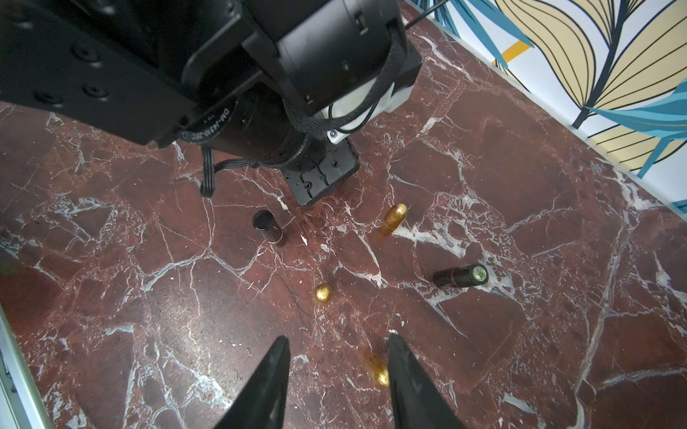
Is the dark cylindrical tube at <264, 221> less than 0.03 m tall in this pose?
no

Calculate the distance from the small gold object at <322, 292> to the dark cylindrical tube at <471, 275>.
0.136 m

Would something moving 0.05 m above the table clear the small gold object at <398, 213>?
no

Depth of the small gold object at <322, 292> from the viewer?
0.217 m

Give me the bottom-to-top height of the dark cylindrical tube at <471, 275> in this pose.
0.079 m

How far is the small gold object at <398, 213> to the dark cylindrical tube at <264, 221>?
0.132 m

